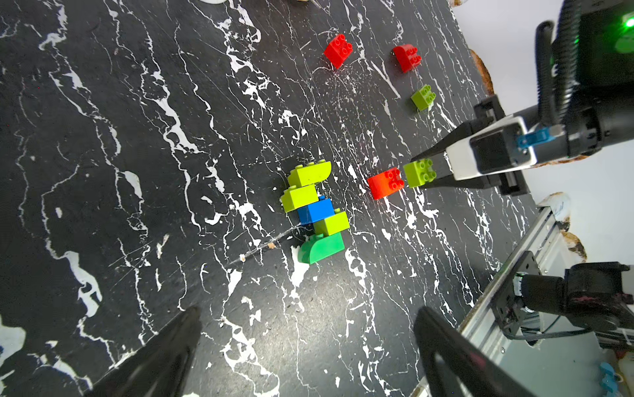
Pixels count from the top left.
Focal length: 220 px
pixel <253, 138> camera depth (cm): 26.1
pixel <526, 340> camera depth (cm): 42.1
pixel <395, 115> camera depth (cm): 38.3
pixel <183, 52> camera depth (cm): 24.4
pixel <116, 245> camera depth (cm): 19.0
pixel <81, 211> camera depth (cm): 18.4
